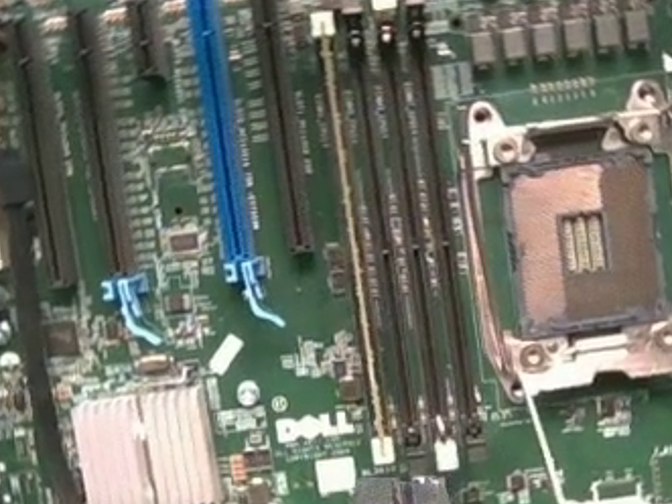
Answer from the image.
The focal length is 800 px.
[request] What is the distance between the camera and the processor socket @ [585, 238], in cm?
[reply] Relative to the camera, the processor socket @ [585, 238] sits at a depth of 27.1 cm.
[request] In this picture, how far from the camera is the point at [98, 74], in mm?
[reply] Looking through the camera, the point at [98, 74] is about 268 mm away.
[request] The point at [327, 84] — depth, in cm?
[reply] From the viewpoint of this photo, the point at [327, 84] is 24.7 cm away.
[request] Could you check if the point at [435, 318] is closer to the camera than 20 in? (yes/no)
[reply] yes
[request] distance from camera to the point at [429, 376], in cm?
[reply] The point at [429, 376] has a depth from the camera of 27.1 cm.
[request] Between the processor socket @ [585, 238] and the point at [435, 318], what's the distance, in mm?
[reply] The real-world distance between the processor socket @ [585, 238] and the point at [435, 318] is approximately 58 mm.
